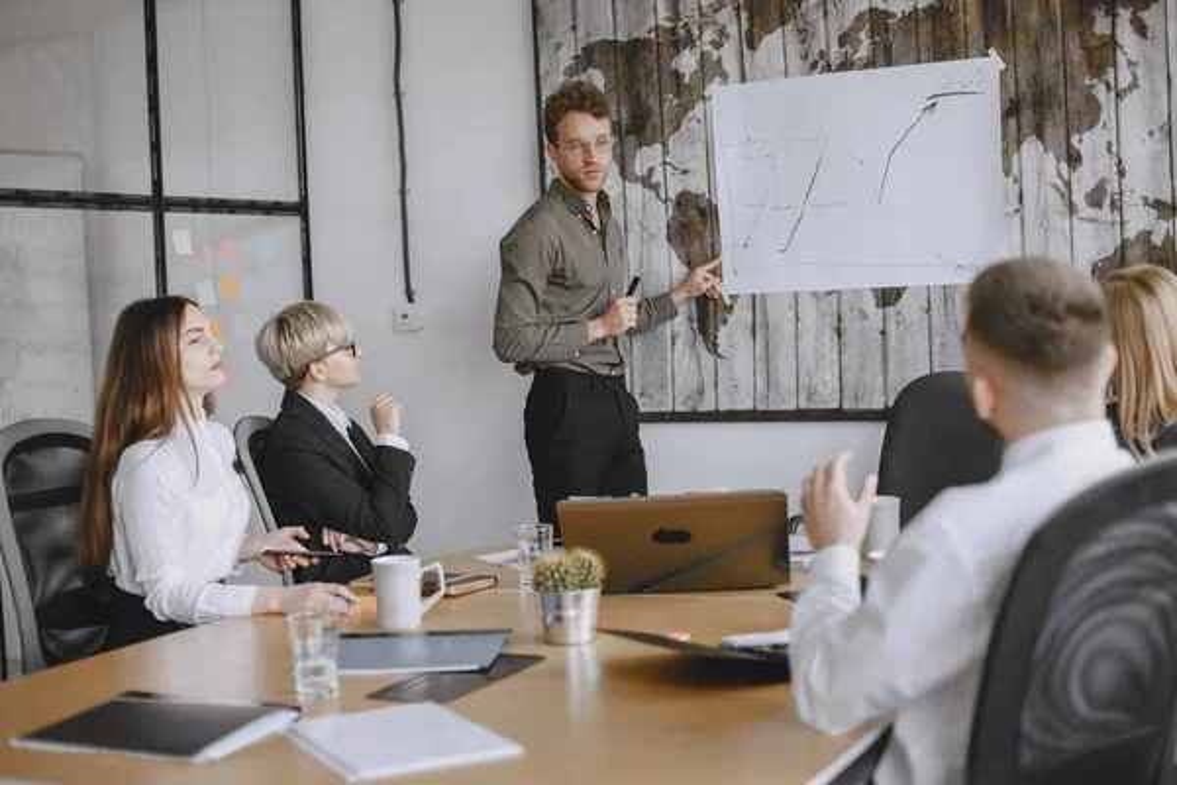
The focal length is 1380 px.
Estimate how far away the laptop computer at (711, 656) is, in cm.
159.7
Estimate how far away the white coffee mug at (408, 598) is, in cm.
200.4
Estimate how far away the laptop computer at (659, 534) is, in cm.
215.8
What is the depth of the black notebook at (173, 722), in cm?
145.9
